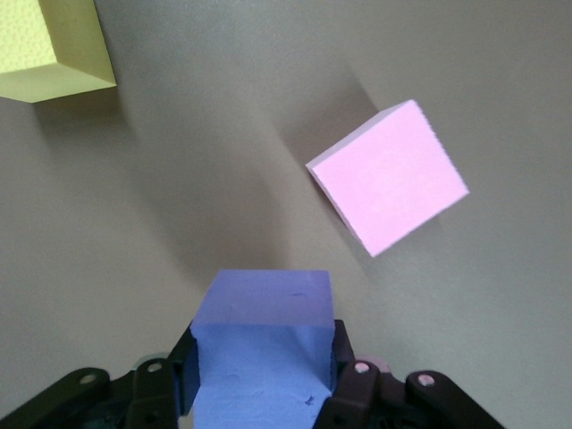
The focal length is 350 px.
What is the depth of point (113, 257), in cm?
25.1
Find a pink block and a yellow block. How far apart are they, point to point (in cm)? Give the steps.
Pink block: pixel (388, 178), depth ≈ 18.4 cm
Yellow block: pixel (54, 57), depth ≈ 17.0 cm
Gap across the image ≈ 17.8 cm
Depth gap = 18.4 - 17.0 = 1.4 cm
Total distance = √(gap across the image² + depth gap²) = √(17.8² + 1.4²) = 17.9 cm
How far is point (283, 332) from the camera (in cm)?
13.4
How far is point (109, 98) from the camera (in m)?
0.232
